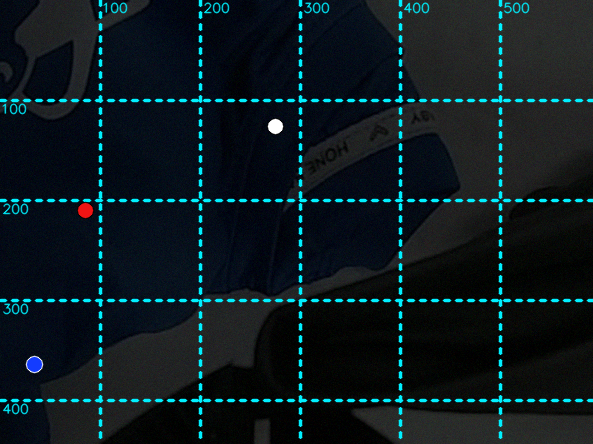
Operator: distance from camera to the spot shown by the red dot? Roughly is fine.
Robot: approximately 20 cm
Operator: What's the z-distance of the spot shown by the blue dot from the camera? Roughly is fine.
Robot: approximately 21 cm
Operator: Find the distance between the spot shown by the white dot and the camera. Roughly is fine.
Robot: approximately 24 cm
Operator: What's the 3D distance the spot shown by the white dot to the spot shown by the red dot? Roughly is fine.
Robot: approximately 6 cm
